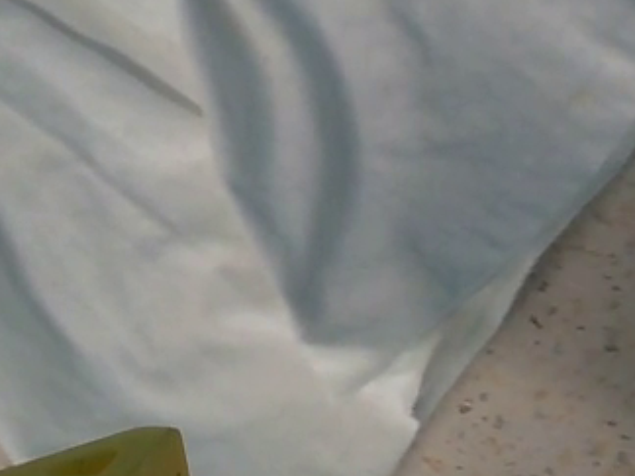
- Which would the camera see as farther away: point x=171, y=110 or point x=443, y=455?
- Point x=171, y=110
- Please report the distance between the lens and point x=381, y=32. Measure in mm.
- 248 millimeters
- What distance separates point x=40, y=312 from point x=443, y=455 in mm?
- 142 millimeters
